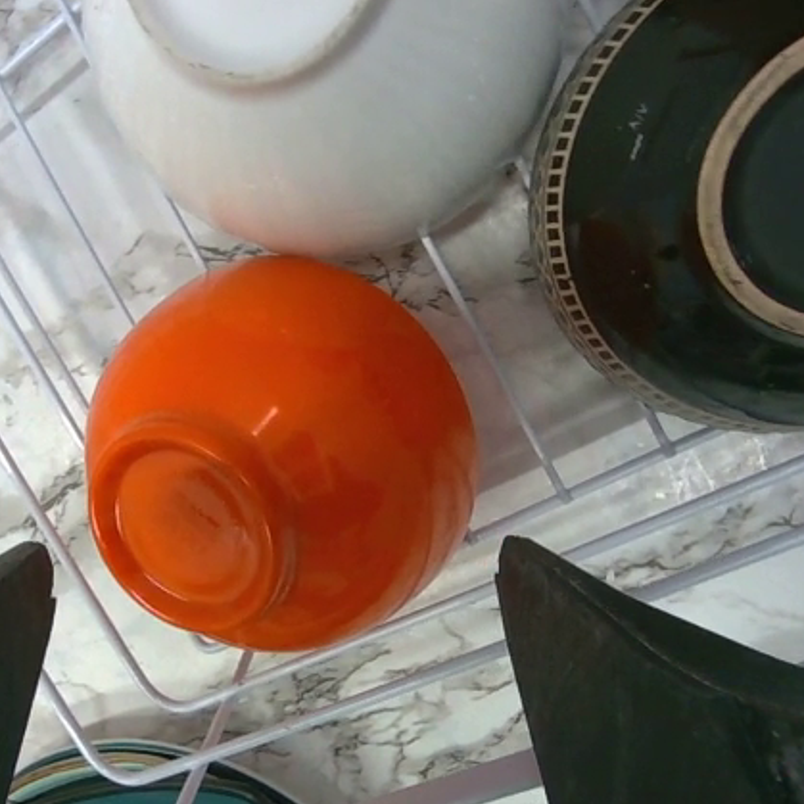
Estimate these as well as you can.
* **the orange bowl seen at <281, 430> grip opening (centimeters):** 9.7
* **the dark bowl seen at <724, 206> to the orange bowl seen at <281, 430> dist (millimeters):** 94
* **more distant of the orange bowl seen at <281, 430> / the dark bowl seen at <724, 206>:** orange bowl
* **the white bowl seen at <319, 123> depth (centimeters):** 14.9
